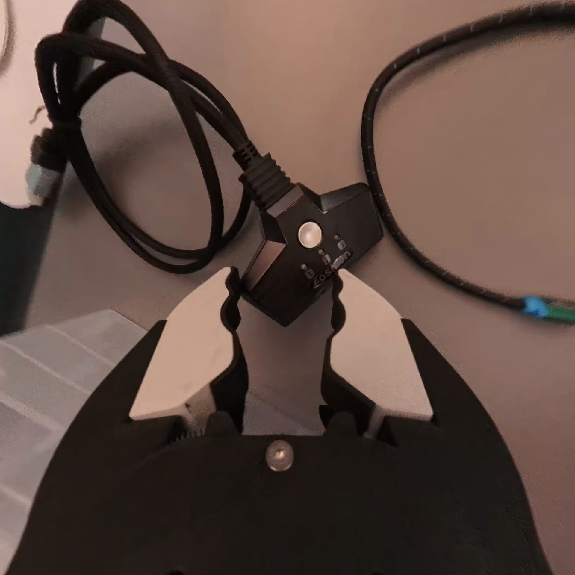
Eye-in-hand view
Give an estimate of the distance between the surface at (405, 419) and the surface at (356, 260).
0.102 m
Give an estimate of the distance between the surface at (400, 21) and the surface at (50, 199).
0.275 m
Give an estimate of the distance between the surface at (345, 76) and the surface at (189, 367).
0.182 m
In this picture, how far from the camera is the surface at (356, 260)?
0.149 m
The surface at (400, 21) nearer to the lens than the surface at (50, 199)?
yep
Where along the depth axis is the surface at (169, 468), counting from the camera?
0.048 m
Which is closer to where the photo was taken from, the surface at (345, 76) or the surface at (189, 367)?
the surface at (189, 367)
